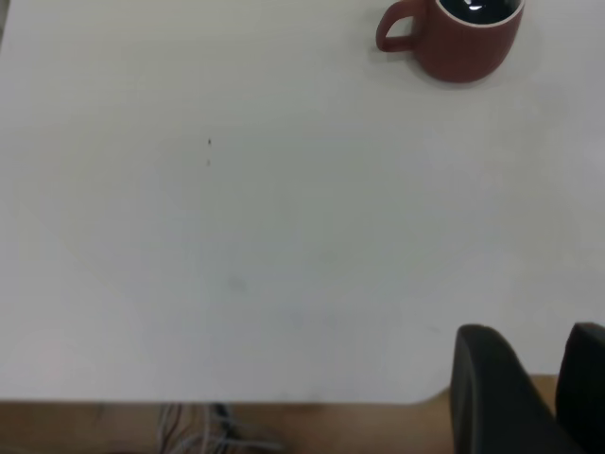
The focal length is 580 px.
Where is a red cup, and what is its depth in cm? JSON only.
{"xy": [460, 39], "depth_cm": 48.5}
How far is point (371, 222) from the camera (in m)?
0.517
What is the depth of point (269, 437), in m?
0.474
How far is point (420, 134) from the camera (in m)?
0.540
